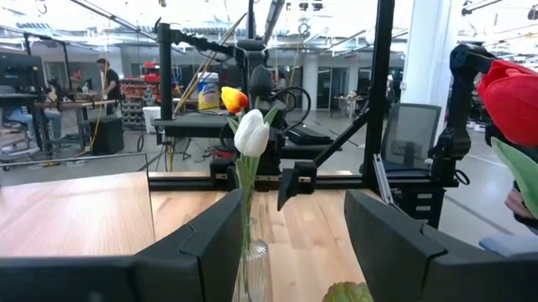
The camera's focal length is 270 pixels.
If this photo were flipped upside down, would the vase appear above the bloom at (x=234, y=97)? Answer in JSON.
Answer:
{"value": "yes"}
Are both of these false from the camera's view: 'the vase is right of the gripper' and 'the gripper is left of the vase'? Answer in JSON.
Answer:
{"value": "yes"}
